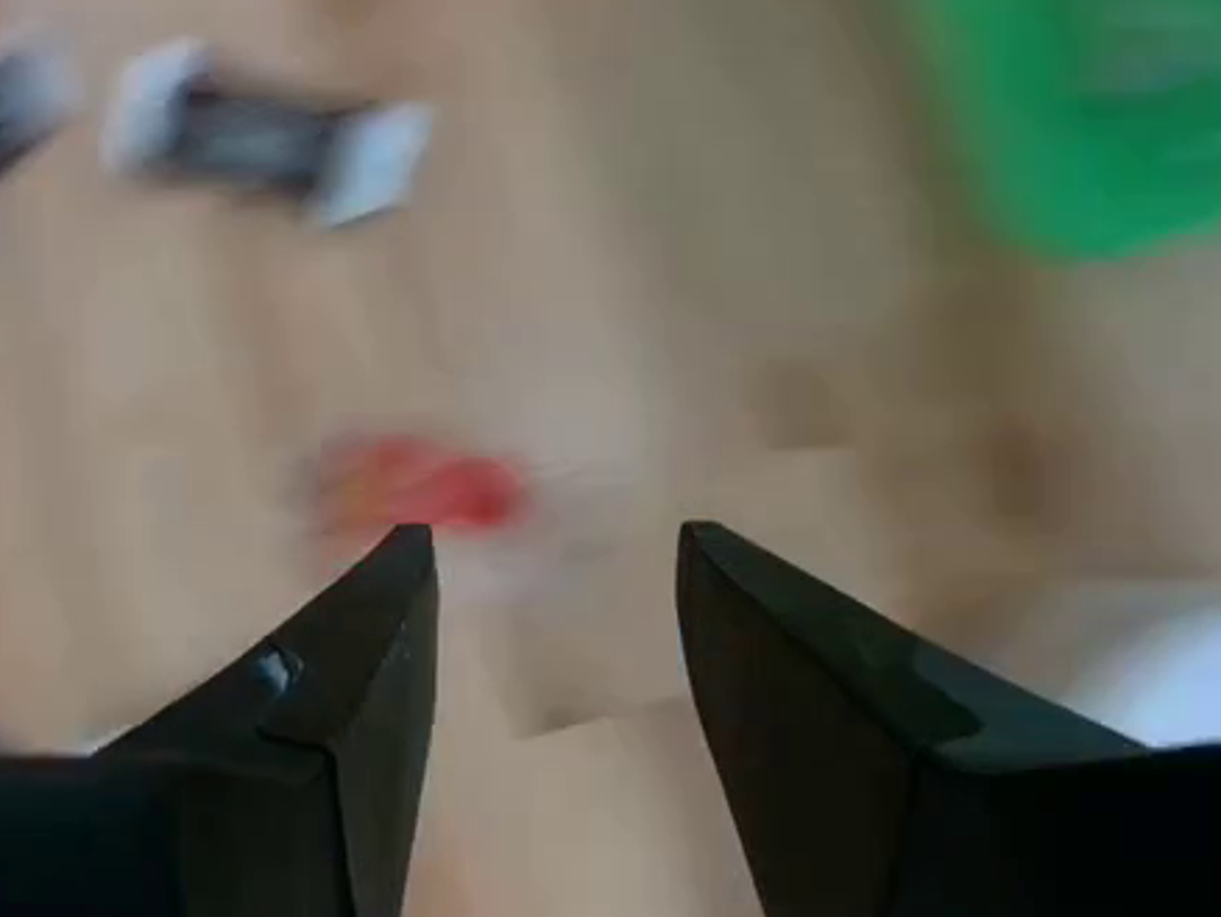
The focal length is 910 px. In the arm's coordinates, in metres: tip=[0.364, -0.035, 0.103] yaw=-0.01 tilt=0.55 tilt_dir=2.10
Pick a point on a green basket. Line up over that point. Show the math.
Green basket: pixel (1158, 51)
Where the gripper would land: (679, 549)
Gap right in the picture ≈ 0.098 m
Gap up in the picture ≈ 0.100 m
Picture right, in the arm's axes = (cos(yaw), sin(yaw)) = (cos(-0.01), sin(-0.01)) = (1.000, -0.010)
Picture up, in the arm's axes = (-sin(yaw), cos(yaw)) = (0.010, 1.000)
Move = gap right × picture right + gap up × picture up = 0.098 × (1.000, -0.010) + 0.100 × (0.010, 1.000) = (0.099, 0.099) m
Target = tip + move = (0.364, -0.035) + (0.099, 0.099) = (0.463, 0.064) m
Distance to move = √(0.099² + 0.099²) = 0.140 m
Lined up already (within 0.02 m)? 0.140 ≥ 0.02, so no
